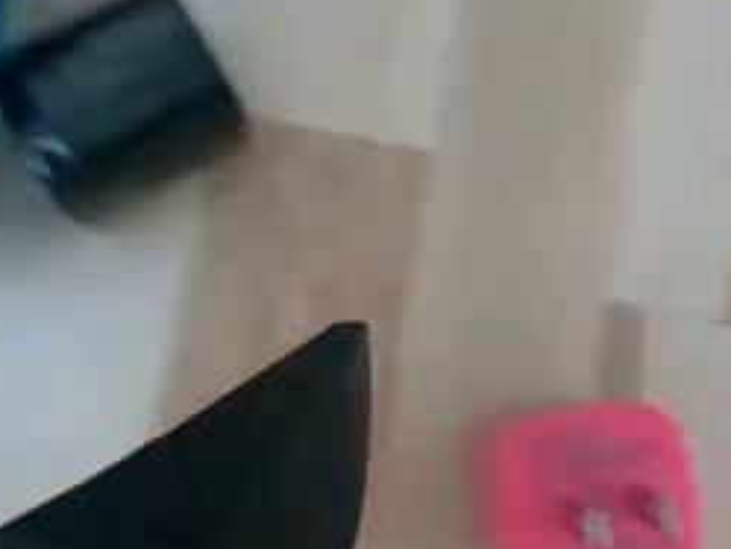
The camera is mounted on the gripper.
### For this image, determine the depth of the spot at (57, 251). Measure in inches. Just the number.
8.1

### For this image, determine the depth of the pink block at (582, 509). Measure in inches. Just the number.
6.5

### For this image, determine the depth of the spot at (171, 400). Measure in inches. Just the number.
8.0

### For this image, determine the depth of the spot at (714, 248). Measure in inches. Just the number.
8.4

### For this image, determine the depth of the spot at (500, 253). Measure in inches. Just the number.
8.3

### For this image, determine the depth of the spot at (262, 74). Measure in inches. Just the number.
8.3

